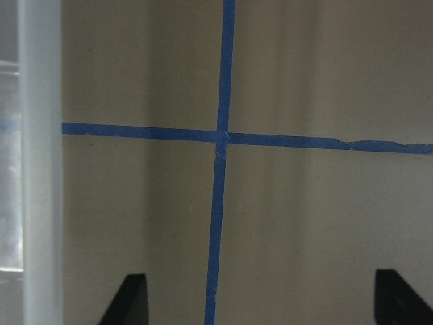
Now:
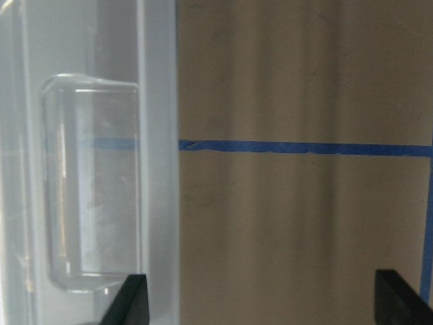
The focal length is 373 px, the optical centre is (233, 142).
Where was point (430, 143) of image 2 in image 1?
[215, 128]
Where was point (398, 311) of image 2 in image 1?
on the gripper
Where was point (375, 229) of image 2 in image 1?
[159, 214]
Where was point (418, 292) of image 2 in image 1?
[206, 279]
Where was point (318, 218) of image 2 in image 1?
[99, 202]
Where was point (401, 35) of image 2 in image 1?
[182, 13]
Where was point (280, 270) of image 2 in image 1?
[61, 254]
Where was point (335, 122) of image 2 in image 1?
[113, 102]
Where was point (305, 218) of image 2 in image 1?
[85, 201]
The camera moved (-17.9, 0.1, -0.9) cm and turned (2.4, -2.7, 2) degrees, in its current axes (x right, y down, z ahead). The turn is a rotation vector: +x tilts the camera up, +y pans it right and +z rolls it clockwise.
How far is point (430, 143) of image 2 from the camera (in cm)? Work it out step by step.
Match in image 1: (215, 128)
Lens distortion: small
With the camera's turn undone = (215, 128) rotated by (-2.4, 2.7, -2) degrees = (232, 144)
Disparity in x = 232 - 430 = -198 px
Pixels from centre = 232 - 233 = -1 px
Depth = (focal length * move right - pixels from centre * move ahead) / disparity = (373 * (-17.9) - (-1) * (-0.9)) / (-198) = (-6676.7 - 0.9) / (-198) = -6677.6 / (-198) = 33.7 cm
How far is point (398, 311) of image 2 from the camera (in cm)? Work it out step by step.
Match in image 1: it moves with the camera, so can't triangulate
Estimated depth ~ 12.4 cm
